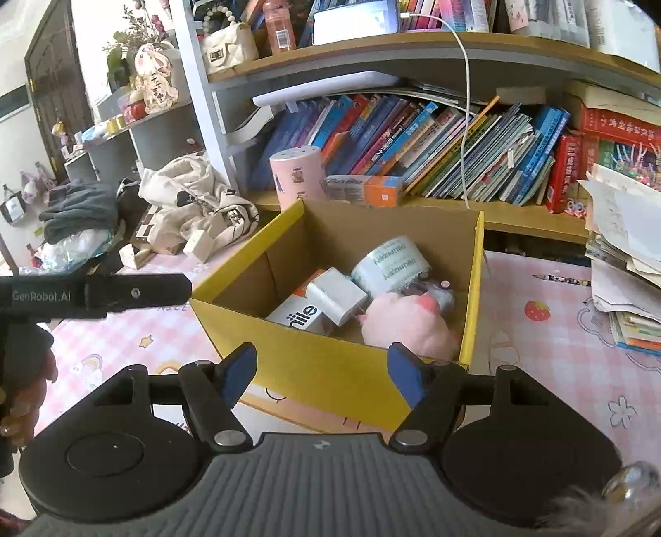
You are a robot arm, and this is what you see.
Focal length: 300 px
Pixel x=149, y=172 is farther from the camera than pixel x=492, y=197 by 4.1 in.
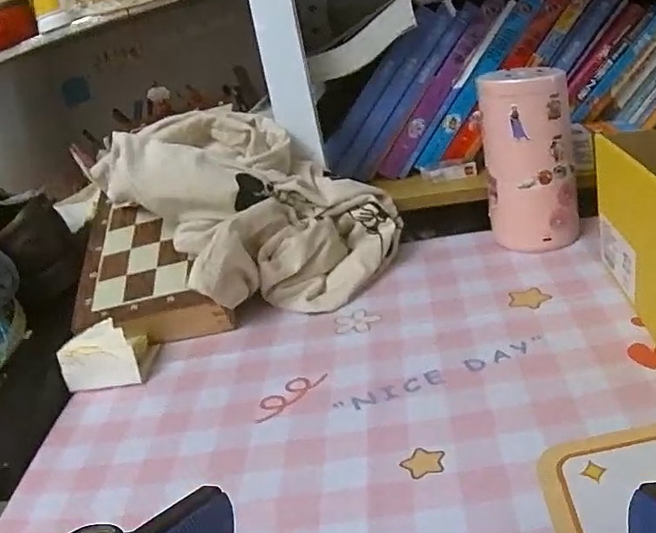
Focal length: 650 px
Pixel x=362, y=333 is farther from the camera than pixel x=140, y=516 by 5.7 in.
